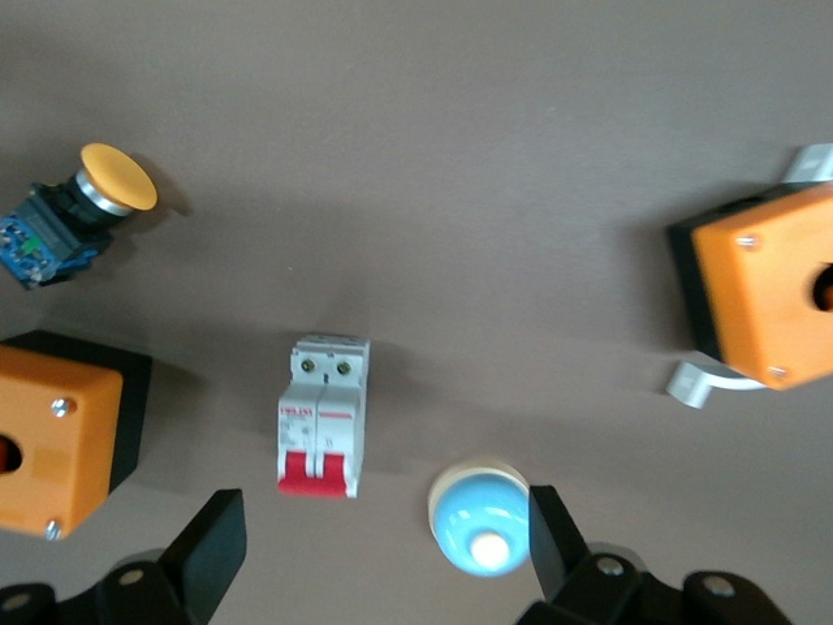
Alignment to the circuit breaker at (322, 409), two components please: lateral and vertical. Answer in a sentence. Translate 3.3 cm to the left and 0.9 cm up.
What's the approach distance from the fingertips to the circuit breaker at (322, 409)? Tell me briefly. Something like 6.7 cm.
